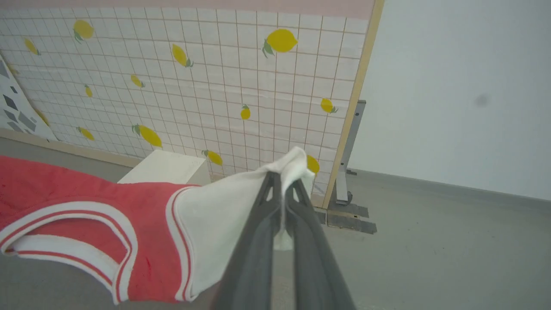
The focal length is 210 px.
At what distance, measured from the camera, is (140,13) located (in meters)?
0.49

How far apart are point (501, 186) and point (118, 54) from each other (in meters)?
1.29

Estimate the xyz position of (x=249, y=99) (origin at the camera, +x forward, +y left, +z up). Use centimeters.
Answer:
(55.2, 6.4, 14.5)

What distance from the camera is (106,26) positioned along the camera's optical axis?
0.53 metres

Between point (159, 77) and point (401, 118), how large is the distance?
2.379 feet

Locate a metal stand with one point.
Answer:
(350, 146)

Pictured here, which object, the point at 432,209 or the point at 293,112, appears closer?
the point at 293,112

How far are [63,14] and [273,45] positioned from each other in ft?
1.92

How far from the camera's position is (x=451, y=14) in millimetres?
477

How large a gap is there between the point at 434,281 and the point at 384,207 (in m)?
0.25

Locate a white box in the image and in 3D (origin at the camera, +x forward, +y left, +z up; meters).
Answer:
(165, 168), at (0.689, 0.354, -0.046)

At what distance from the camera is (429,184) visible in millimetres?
764

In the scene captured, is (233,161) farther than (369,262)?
Yes

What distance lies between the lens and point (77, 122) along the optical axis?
78.6 cm

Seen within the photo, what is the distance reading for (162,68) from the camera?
55.9cm

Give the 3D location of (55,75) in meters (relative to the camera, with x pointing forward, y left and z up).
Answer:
(0.669, 0.726, 0.267)

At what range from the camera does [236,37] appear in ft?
1.54

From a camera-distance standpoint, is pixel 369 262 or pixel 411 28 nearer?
pixel 411 28

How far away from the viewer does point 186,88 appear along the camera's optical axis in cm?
57.9
